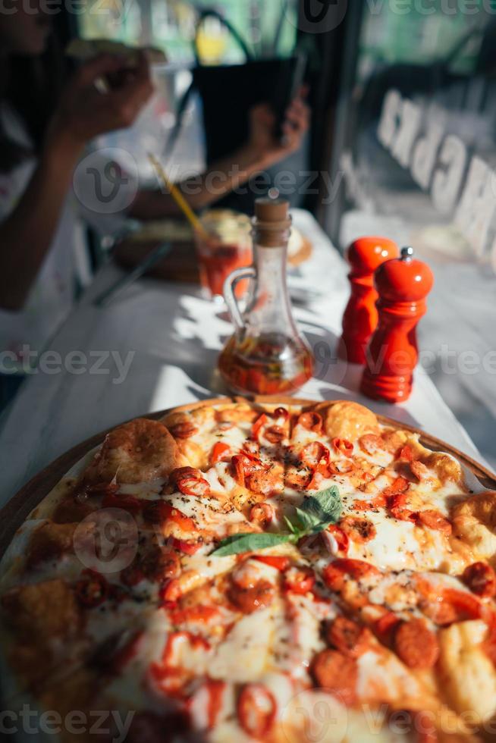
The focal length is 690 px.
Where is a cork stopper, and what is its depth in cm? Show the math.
Position in the image: (271, 222)
Opposite edges: (271, 199), (271, 246)
Size in the image = 246 - 199 = 47 px
True size ≈ 4.1 cm
Distance from the camera = focal length * true size / size in the image = 690 * 4.1 / 47 = 60.2 cm
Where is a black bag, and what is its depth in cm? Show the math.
Position in the image: (233, 104)
Opposite edges: (217, 205), (241, 37)
Size in the image = sqrt((241 - 217)^2 + (205 - 37)^2) = 170 px
True size ≈ 32.4 cm
Distance from the camera = focal length * true size / size in the image = 690 * 32.4 / 170 = 131.5 cm
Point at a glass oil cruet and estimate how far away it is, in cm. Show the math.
Position in the image: (265, 314)
Opposite edges: (264, 394), (268, 199)
Size in the image = sqrt((268 - 264)^2 + (394 - 199)^2) = 195 px
True size ≈ 18.0 cm
Distance from the camera = focal length * true size / size in the image = 690 * 18.0 / 195 = 63.7 cm
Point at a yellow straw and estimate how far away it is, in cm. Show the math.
Position in the image: (178, 197)
Opposite edges: (149, 153), (206, 238)
Size in the image = sqrt((206 - 149)^2 + (238 - 153)^2) = 102 px
True size ≈ 11.3 cm
Distance from the camera = focal length * true size / size in the image = 690 * 11.3 / 102 = 76.4 cm
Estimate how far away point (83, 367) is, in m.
0.694
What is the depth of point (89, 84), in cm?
84.9
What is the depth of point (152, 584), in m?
0.448
